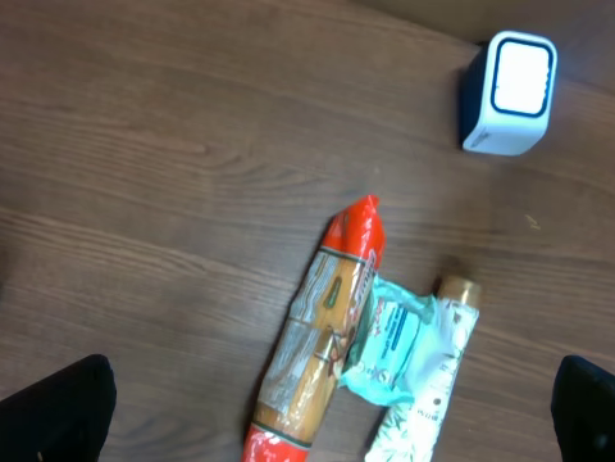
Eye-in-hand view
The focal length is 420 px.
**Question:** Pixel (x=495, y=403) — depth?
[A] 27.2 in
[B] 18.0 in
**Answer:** B

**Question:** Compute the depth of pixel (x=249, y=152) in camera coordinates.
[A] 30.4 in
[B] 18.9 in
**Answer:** B

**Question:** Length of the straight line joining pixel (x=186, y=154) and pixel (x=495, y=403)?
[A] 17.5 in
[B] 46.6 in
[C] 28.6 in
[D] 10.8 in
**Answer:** A

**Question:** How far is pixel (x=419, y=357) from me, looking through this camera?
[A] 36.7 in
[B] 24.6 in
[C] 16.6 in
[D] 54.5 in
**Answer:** C

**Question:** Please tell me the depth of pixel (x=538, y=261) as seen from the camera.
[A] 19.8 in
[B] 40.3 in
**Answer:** A

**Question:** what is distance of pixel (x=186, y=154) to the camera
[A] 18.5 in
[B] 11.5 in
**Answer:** A

